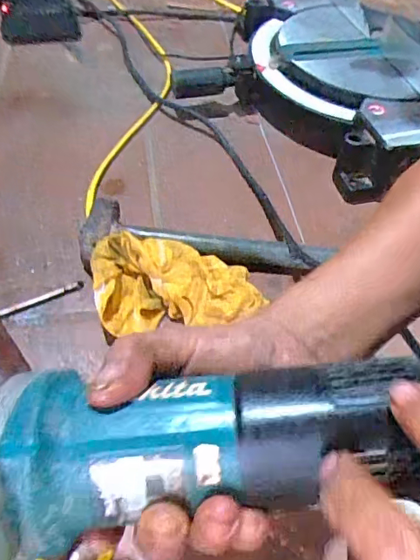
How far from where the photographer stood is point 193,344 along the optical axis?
26.3cm

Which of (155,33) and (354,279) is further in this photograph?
(155,33)

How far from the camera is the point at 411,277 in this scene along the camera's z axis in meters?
0.30

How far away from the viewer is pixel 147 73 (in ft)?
2.53

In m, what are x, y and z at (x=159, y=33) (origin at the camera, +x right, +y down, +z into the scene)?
(-0.092, -0.456, 0.912)

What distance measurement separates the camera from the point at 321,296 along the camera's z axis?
1.000ft

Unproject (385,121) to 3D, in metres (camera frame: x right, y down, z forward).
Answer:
(0.224, -0.202, 0.619)

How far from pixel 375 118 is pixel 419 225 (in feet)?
1.16

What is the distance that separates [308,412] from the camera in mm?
228

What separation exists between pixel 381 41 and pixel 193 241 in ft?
1.52

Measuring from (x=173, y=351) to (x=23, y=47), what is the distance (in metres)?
0.73

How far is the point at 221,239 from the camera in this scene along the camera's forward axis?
0.53 metres

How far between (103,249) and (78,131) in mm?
365

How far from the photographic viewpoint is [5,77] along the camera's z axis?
0.78 metres

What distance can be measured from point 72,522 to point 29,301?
31.2 centimetres

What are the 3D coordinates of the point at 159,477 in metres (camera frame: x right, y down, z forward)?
(-0.022, 0.086, 0.226)

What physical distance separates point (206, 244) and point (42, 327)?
0.594ft

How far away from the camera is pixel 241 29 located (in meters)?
0.90

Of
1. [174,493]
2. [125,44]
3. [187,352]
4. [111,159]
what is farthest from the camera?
[125,44]

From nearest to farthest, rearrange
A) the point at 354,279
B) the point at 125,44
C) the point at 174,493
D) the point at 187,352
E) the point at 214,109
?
1. the point at 174,493
2. the point at 187,352
3. the point at 354,279
4. the point at 214,109
5. the point at 125,44

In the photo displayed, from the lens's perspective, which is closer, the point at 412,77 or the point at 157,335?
the point at 157,335

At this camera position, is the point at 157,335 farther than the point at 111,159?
No

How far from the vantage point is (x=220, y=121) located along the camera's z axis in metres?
0.69
